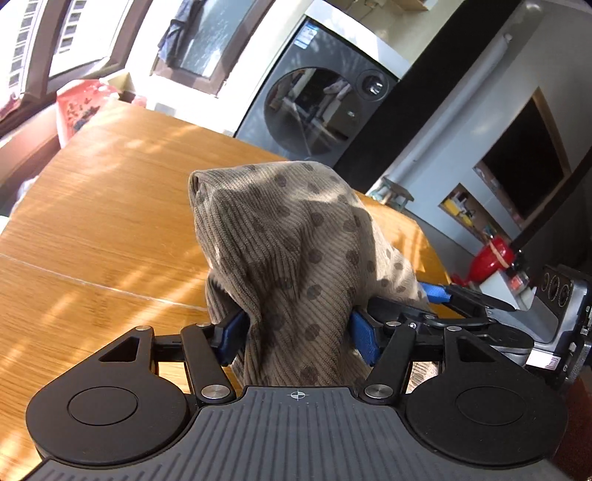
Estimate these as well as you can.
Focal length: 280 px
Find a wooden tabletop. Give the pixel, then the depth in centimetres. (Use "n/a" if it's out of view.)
(96, 207), 16.6 centimeters
